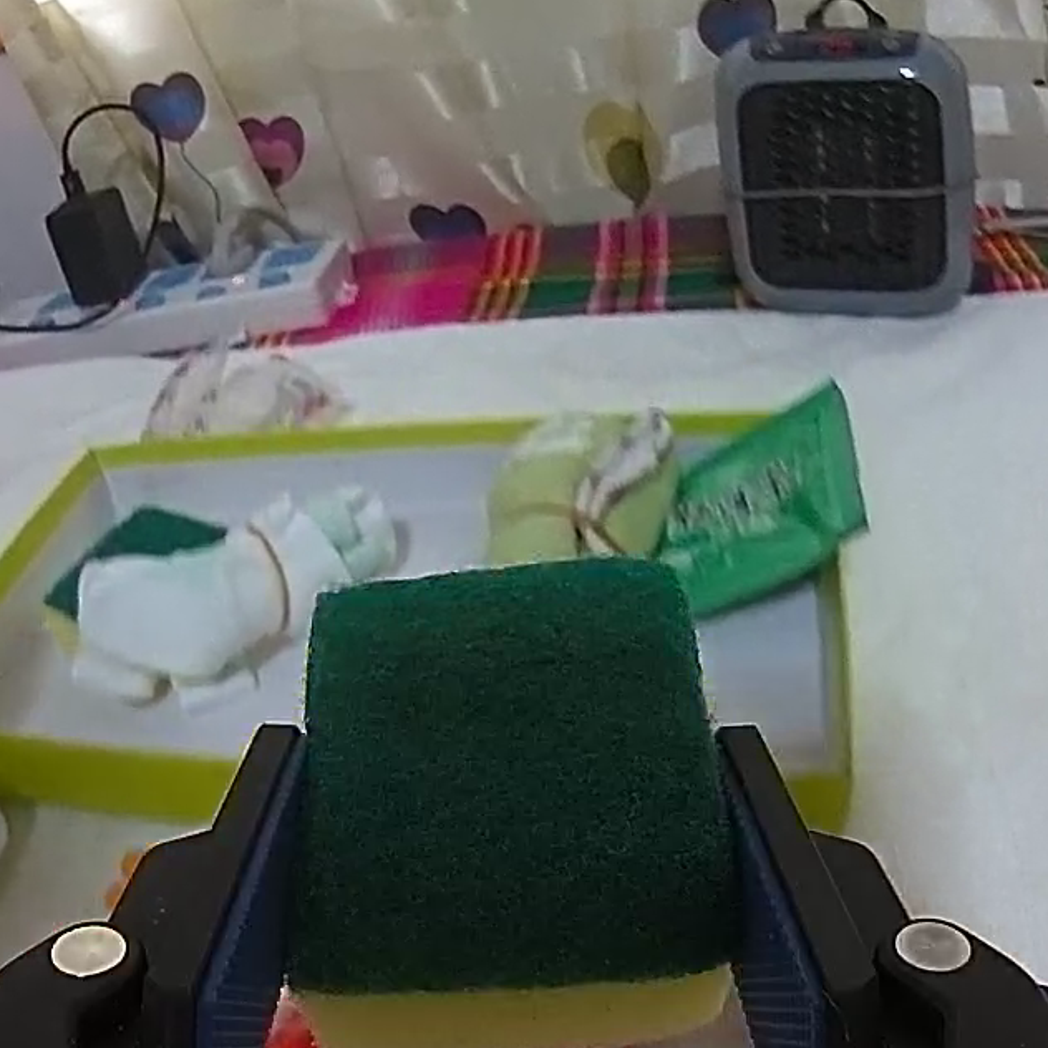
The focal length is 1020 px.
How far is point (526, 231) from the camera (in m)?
0.620
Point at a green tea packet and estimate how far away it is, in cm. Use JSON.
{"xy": [766, 509], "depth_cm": 29.0}
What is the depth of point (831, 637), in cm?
25.7
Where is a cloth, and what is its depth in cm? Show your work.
Location: (591, 486)
Opposite edges: (492, 491), (676, 484)
Apparent size = √((676 - 492)² + (491 - 484)²) = 184 px
Physical size ≈ 5.6 cm
Depth = focal length × physical size / apparent size = 1020 × 5.6 / 184 = 31.0 cm
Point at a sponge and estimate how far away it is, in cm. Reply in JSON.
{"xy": [518, 838], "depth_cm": 10.2}
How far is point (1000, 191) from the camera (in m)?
0.556
